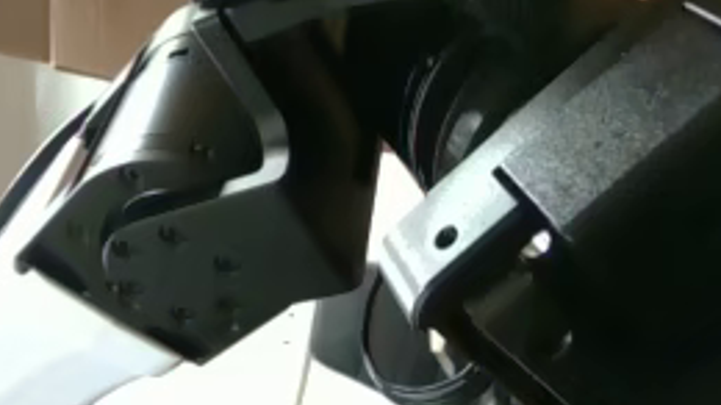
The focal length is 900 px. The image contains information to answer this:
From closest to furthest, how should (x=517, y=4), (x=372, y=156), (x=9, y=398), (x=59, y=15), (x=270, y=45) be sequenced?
(x=517, y=4) < (x=270, y=45) < (x=372, y=156) < (x=9, y=398) < (x=59, y=15)

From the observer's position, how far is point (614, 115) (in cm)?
9.9

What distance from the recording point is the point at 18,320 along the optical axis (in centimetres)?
24.3

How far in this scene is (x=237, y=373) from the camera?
3167 mm

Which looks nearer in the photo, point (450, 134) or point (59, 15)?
point (450, 134)

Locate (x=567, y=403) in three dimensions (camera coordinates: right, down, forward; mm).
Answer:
(23, 23, 105)

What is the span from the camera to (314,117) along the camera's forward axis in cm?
19.2

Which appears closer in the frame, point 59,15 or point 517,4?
point 517,4

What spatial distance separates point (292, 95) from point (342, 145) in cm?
1.8

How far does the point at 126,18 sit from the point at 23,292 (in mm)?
729

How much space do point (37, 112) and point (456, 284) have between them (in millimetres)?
2620

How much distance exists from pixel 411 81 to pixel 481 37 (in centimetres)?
2.5

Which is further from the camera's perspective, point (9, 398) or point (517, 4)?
point (9, 398)

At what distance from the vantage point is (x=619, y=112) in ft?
0.32

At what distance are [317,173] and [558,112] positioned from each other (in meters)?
0.09

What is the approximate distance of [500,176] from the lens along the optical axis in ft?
0.34

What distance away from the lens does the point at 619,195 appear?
3.71 inches

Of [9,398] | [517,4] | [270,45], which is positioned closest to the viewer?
[517,4]

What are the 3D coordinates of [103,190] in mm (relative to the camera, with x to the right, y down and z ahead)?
(-57, -3, 197)

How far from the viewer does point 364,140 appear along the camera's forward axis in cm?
20.8

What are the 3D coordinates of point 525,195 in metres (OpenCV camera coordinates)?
(0.018, -0.001, 0.100)

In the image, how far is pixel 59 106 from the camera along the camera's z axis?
2516 mm
